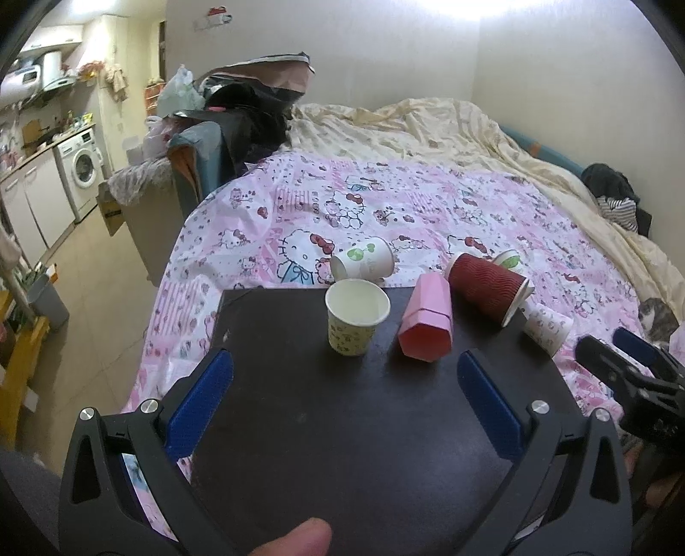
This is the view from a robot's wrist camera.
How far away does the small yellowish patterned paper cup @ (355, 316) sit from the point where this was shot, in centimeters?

27.4 centimeters.

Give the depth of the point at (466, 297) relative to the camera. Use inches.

15.5 inches.

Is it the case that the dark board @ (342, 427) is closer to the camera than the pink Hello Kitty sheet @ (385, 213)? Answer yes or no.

Yes.

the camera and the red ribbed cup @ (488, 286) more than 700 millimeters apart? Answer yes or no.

No.

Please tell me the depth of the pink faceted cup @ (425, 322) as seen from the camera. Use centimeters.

28.0 centimeters.

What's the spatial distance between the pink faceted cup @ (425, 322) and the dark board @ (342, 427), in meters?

0.145 meters.

